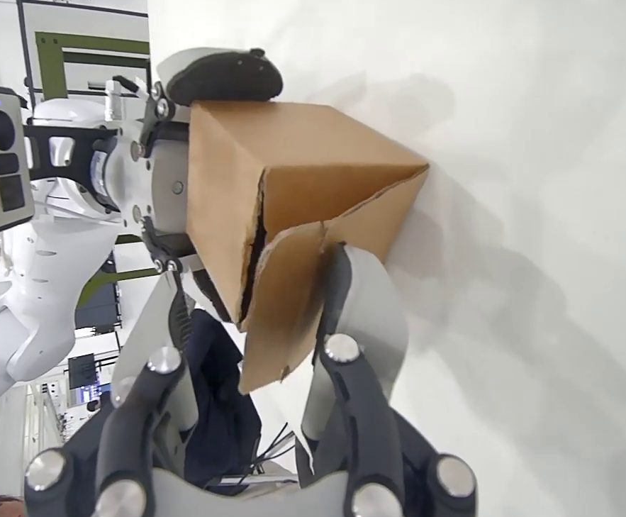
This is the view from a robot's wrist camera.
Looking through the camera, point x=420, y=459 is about 7 cm away.
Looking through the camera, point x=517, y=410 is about 14 cm away.
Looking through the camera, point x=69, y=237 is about 30 cm away.
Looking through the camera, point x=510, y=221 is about 13 cm away.
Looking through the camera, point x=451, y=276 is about 15 cm away.
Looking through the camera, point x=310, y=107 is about 18 cm away.
